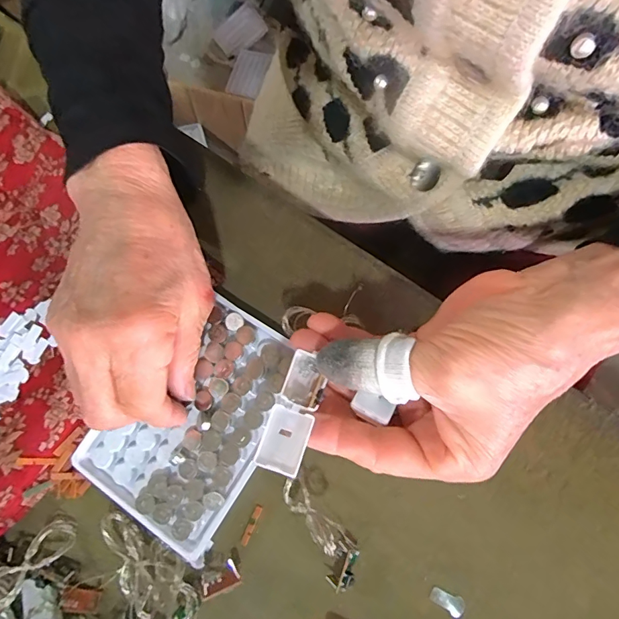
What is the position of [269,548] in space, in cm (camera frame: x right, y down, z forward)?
(-2.2, 13.3, 24.3)

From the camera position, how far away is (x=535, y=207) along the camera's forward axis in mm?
271

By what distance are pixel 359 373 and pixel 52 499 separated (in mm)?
209

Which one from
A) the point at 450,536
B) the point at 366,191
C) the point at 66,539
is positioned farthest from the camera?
the point at 366,191

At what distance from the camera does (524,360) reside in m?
0.165

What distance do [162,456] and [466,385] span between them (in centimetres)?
17.6

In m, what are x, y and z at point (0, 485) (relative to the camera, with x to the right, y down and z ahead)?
(-0.179, 0.102, 0.253)

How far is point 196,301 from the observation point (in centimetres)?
21.9

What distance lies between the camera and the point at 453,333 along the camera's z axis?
0.174 m

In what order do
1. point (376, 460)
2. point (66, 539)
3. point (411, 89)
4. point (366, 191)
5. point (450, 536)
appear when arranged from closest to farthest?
point (376, 460), point (411, 89), point (450, 536), point (66, 539), point (366, 191)

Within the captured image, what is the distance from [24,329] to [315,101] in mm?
253

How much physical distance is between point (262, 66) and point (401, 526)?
123.3 centimetres

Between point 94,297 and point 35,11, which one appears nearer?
point 94,297

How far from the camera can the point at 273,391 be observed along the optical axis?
248mm

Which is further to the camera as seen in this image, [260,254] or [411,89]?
[260,254]

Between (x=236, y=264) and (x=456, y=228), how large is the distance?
5.82 inches

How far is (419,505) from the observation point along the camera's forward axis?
23.7 cm

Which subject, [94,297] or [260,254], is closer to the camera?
[94,297]

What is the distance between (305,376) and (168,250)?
88mm

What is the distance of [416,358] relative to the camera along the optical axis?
0.176 metres

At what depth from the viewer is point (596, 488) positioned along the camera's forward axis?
227mm

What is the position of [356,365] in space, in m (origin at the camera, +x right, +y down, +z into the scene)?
(0.020, 0.024, 0.188)

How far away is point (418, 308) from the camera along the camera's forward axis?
0.260 m
